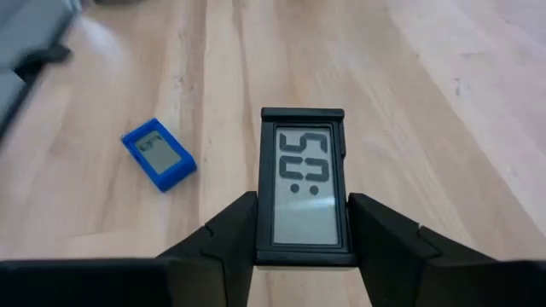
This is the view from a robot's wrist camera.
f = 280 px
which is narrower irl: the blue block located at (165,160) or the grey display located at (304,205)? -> The grey display
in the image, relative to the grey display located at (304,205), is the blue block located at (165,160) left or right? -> Left
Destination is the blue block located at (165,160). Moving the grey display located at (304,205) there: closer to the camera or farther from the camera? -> Farther
